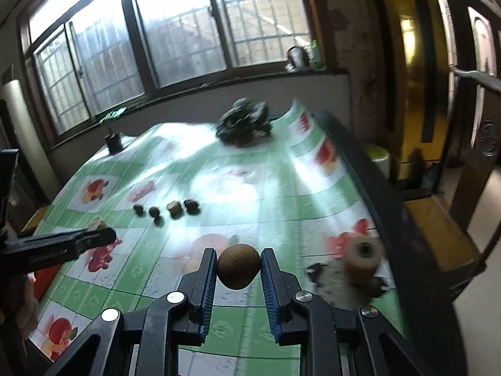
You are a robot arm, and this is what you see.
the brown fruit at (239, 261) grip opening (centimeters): 2
